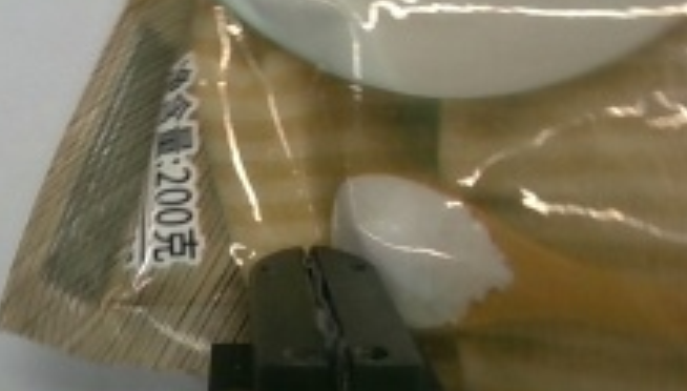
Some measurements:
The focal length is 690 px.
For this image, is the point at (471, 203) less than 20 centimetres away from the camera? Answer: yep
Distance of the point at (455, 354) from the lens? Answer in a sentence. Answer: Measured from the camera, the point at (455, 354) is 8.8 centimetres away.
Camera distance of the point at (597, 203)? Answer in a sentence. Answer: The z-distance from the camera to the point at (597, 203) is 9.9 centimetres.
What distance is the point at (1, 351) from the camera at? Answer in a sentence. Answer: The point at (1, 351) lies at roughly 11.2 centimetres from the camera.
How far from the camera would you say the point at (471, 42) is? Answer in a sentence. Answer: Looking through the camera, the point at (471, 42) is about 9.9 centimetres away.
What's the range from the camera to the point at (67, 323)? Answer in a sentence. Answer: The point at (67, 323) appears at a camera distance of 8.9 centimetres.
